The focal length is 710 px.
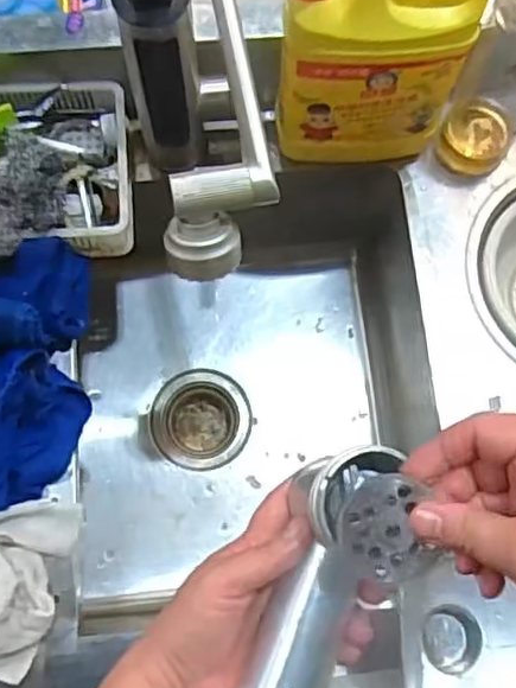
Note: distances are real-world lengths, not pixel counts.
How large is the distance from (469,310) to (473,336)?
0.026 metres

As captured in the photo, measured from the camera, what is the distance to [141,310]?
33.16 inches

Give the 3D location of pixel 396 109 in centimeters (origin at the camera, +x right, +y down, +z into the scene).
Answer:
(11.6, -19.7, 59.2)

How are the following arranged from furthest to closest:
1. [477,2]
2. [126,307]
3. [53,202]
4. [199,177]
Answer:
[126,307], [53,202], [477,2], [199,177]

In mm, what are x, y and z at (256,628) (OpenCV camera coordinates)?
(-1, 162, 411)

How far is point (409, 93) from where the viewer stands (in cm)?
57.6

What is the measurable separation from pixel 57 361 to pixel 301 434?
30.5cm

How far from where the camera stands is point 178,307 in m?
0.839

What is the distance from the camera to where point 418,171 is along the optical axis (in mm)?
676

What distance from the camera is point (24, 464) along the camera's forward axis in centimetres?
57.3

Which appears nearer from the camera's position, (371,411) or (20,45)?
(20,45)

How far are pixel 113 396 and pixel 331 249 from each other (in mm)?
309

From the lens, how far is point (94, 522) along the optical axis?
77.1cm

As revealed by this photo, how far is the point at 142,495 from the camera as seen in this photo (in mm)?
782

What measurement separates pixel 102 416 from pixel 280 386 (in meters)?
0.204

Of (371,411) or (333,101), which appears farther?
(371,411)

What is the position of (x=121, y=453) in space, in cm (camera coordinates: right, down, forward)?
(-15.1, 12.1, 79.1)

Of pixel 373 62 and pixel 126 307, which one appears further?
pixel 126 307

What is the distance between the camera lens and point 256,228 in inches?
33.56

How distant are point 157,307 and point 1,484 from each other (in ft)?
1.089

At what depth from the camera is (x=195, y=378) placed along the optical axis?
817 mm

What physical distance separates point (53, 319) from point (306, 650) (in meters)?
0.332

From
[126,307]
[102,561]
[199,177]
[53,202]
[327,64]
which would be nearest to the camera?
[199,177]
